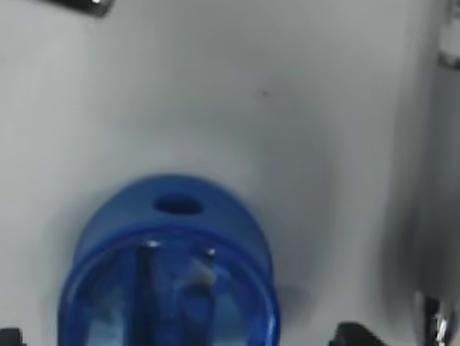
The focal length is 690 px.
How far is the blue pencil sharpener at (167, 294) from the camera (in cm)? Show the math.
True size ≈ 3.4 cm
Edge pixels: (61, 294), (276, 294)
Size in pixels = 276 − 61 = 215 px
Depth = focal length × true size / size in pixels = 690 × 3.4 / 215 = 10.9 cm
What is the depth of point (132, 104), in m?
0.114
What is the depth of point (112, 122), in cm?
11.6
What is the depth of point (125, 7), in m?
0.107
